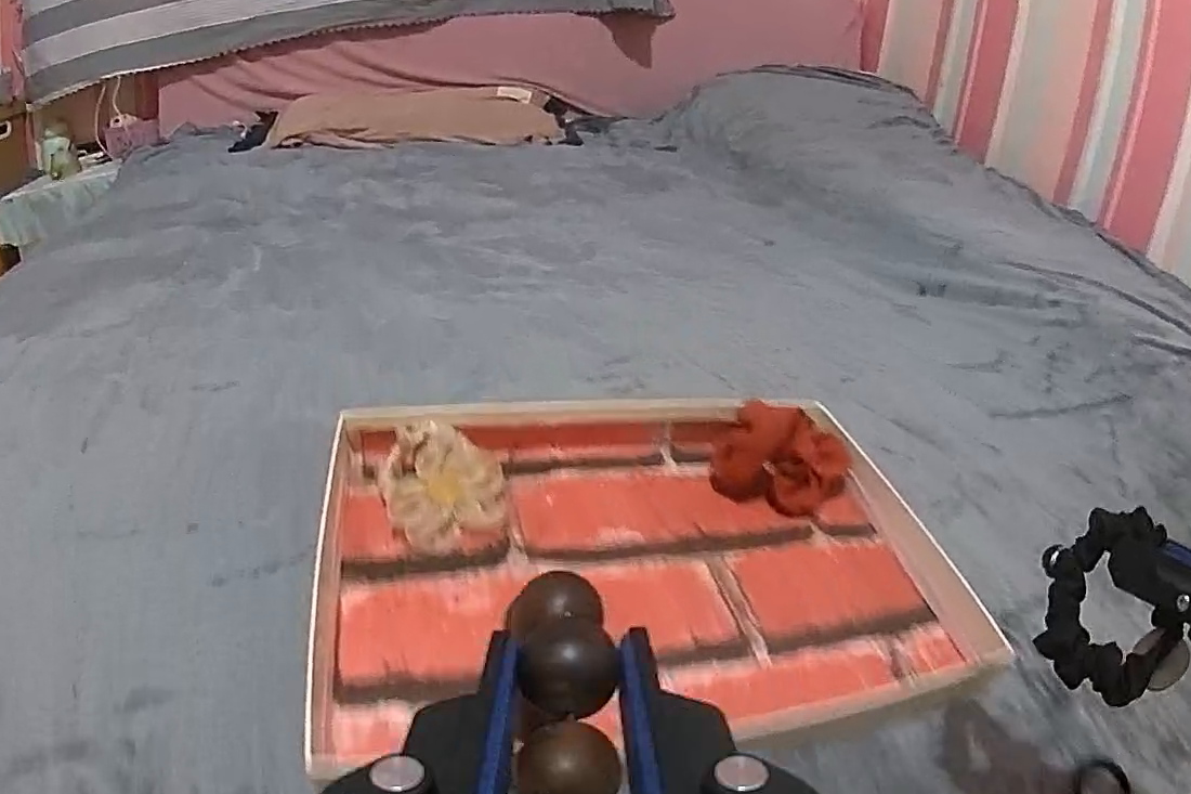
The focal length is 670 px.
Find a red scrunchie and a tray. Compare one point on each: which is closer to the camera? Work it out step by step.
Red scrunchie: pixel (781, 472), depth ≈ 39.9 cm
Tray: pixel (943, 570), depth ≈ 33.4 cm
Compare the depths: 33.4 < 39.9
Closer: tray
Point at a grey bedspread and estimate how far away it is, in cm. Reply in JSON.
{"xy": [131, 413], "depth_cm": 42.7}
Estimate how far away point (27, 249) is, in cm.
123.6
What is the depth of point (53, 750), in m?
0.217
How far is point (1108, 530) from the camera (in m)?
0.178
